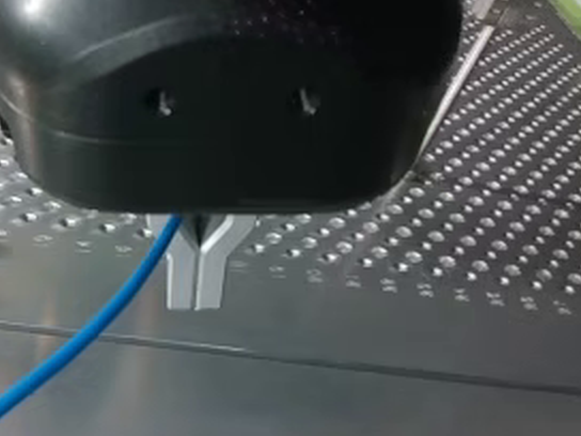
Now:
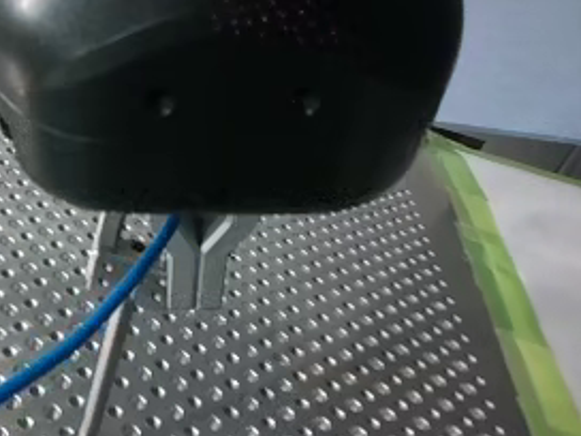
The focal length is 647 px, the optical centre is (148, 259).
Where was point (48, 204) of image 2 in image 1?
hidden
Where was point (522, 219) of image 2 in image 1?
out of view
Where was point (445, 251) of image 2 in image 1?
[558, 33]
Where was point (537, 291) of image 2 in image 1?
out of view
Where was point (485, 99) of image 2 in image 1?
out of view
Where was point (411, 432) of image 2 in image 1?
out of view
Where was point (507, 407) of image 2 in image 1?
out of view
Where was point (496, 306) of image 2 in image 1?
out of view
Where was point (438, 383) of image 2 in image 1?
out of view
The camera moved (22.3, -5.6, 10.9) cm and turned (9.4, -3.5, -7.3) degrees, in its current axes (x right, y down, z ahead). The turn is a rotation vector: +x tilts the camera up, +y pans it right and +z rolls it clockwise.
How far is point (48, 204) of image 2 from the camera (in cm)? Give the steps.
Match in image 1: hidden, so can't triangulate
Depth by eye ≈ 45.3 cm
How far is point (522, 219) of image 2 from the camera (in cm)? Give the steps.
Match in image 1: out of view, so can't triangulate
Depth by eye ≈ 62.7 cm
